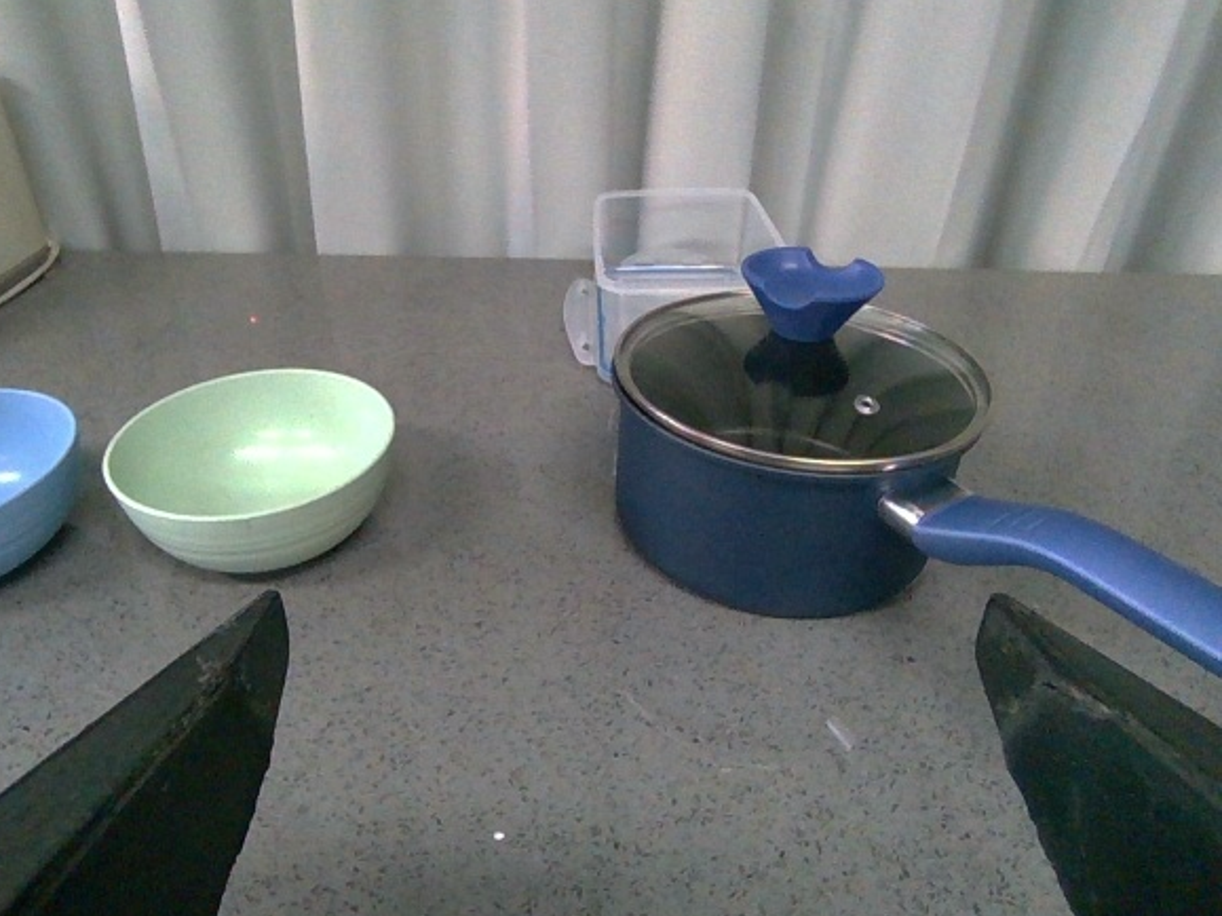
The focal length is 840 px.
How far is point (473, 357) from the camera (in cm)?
59.6
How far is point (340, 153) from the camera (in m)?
0.726
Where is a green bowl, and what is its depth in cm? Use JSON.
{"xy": [254, 469], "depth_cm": 45.0}
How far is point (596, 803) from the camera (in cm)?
29.4
